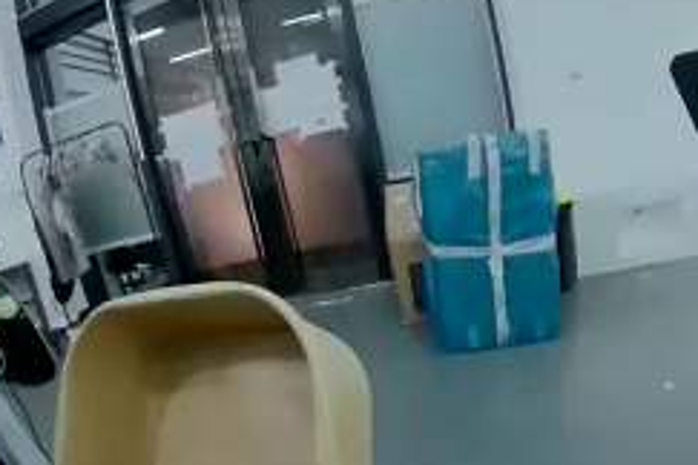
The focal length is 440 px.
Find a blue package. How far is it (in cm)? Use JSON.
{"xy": [481, 190], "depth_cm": 155.2}
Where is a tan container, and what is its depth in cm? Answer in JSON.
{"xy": [205, 400], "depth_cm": 14.9}
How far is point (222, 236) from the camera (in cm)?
306.0
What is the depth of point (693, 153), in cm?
208.7
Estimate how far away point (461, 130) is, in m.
2.585
